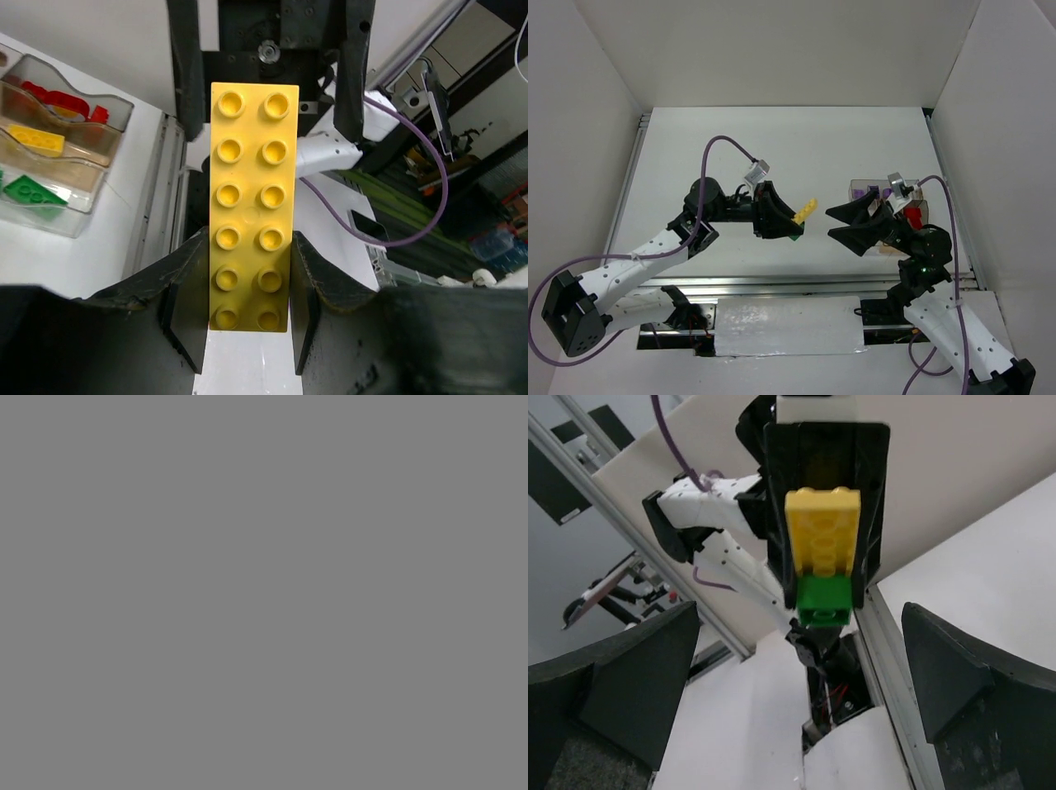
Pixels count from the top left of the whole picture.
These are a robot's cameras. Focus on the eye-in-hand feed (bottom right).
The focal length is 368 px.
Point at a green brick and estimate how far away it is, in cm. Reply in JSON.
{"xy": [822, 599], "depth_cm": 19.5}
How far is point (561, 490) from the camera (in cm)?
88.7
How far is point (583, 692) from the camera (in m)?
0.08
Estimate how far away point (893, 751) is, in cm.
46.0
